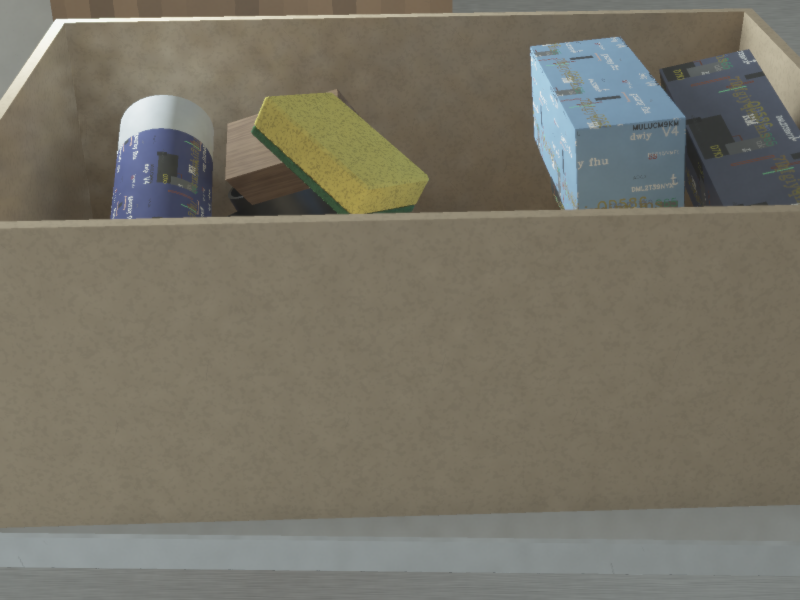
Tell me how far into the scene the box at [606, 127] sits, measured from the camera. 76.6 cm.
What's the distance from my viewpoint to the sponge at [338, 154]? 82.2 cm.
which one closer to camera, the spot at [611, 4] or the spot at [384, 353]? The spot at [384, 353].
